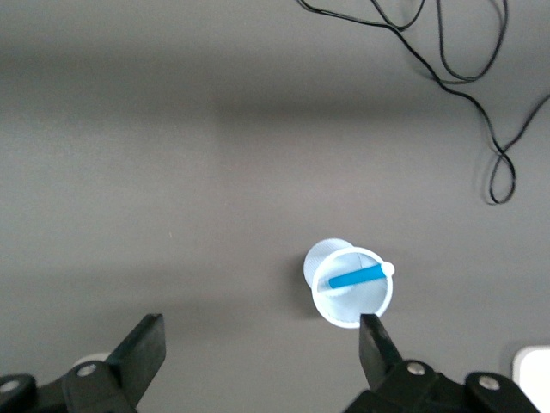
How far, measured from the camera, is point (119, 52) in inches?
16.75

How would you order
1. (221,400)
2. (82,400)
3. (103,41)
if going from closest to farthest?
(82,400)
(103,41)
(221,400)

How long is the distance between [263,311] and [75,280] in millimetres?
252

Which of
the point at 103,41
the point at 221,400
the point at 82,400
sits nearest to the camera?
the point at 82,400

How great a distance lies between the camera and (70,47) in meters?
0.42

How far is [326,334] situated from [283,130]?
0.29 metres

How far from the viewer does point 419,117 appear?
0.46m

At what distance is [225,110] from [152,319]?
0.35m

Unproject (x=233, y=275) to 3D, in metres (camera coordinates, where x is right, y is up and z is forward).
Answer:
(-0.059, -0.092, 0.450)

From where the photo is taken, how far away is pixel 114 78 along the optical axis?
42.6cm

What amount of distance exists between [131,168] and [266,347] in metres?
0.30

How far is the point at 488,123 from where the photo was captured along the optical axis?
467mm

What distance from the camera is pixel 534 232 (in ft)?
1.58

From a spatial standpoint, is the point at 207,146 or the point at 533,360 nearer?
the point at 207,146

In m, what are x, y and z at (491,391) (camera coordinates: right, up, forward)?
(0.059, -0.050, 0.091)

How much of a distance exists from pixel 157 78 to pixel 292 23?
193 mm

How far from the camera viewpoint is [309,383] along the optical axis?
46.6 centimetres

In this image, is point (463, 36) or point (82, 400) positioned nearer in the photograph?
point (82, 400)

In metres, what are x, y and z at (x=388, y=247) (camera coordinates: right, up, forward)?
(0.156, -0.055, 0.465)

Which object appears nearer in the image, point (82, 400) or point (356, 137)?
point (82, 400)

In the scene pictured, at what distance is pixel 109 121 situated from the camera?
42.8 cm

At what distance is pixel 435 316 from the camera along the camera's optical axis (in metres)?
0.48

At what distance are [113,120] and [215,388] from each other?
0.39 meters
